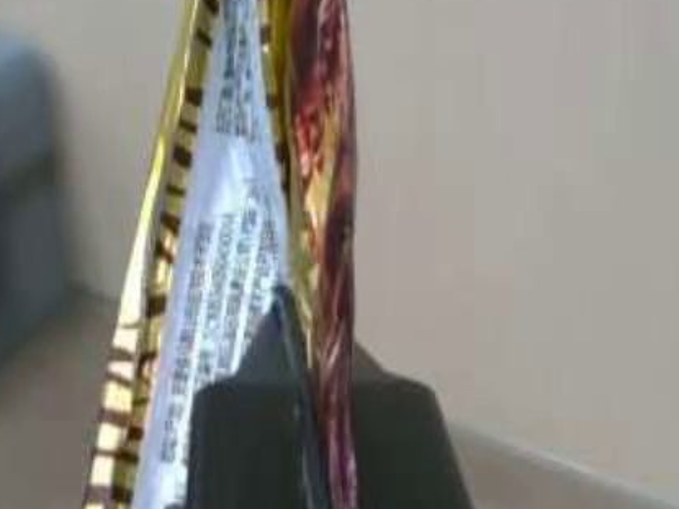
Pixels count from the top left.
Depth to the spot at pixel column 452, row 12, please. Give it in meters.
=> 0.767 m
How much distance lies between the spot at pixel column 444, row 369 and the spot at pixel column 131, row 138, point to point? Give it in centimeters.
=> 44.2 cm
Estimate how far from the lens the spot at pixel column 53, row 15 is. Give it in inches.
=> 39.5 in
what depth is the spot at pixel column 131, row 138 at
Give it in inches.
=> 39.6 in
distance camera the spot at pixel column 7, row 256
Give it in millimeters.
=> 976 mm
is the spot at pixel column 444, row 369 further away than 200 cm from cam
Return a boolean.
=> False
